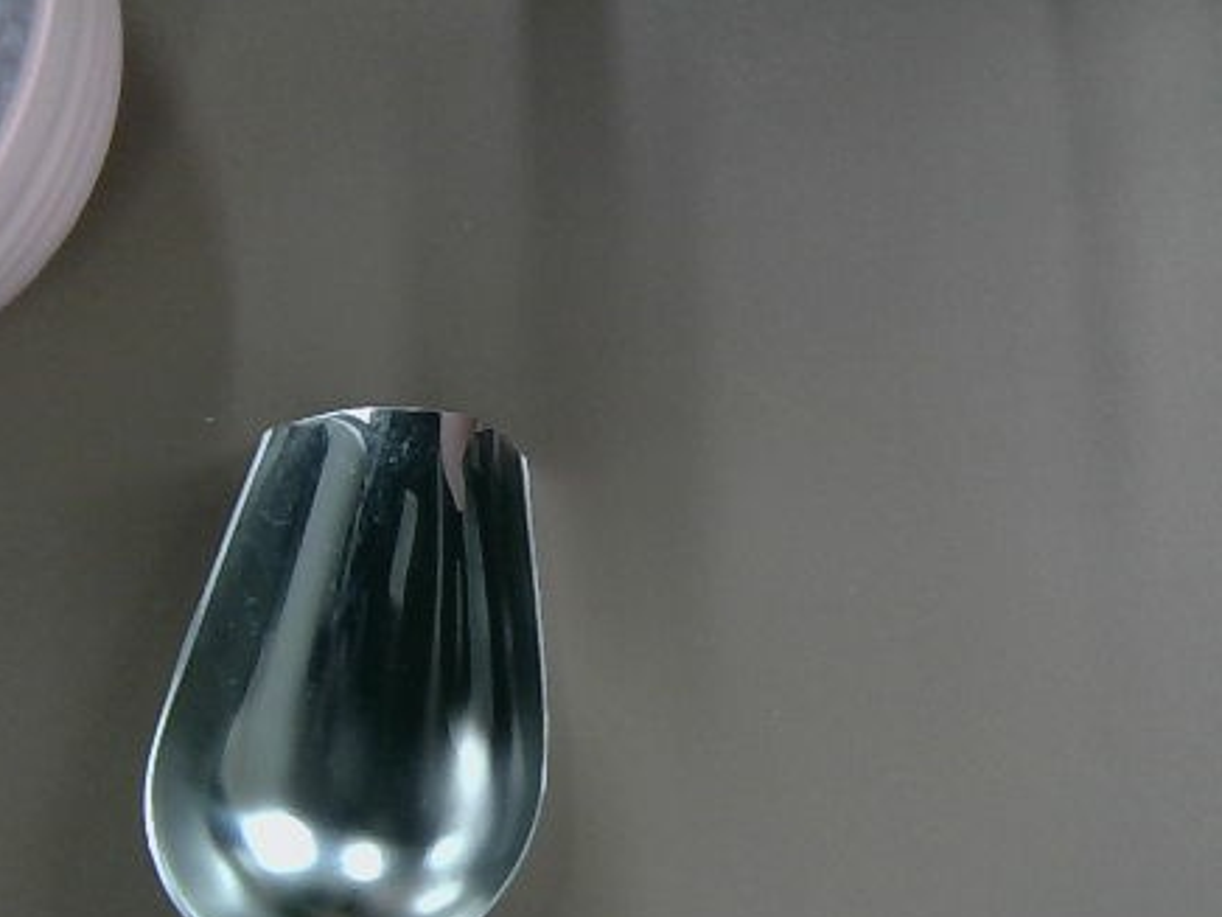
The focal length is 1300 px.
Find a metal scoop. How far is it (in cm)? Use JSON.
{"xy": [348, 747], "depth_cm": 33.4}
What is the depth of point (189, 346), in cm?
36.3
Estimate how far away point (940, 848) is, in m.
0.36
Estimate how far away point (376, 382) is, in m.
0.36
